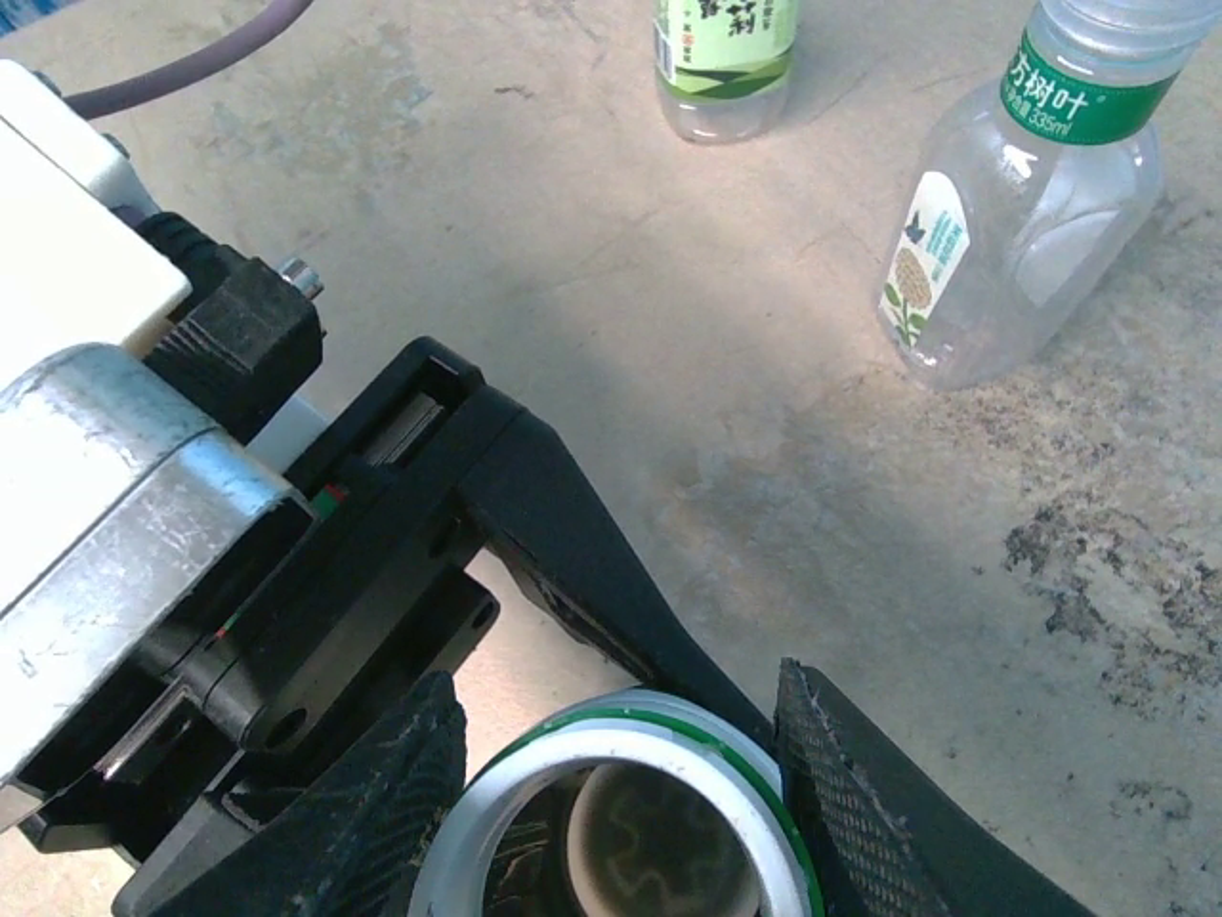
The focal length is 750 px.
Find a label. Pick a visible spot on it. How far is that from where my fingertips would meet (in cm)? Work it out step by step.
Where the fingertips would meet: pixel (622, 709), depth ~ 9.6 cm
Label: pixel (1058, 106), depth ~ 19.5 cm
Ahead = object depth - fingertip depth = 19.5 - 9.6 = 9.9 cm
Right of the fingertips ~ 11.7 cm
Down from the fingertips ~ -12.4 cm
Straight-line distance = sqrt(ahead**2 + right**2 + down**2) = sqrt(9.9**2 + 11.7**2 + (-12.4)**2) = 19.7 cm
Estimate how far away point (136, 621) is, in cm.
6.2
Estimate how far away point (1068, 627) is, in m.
0.26
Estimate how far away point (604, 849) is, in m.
0.09
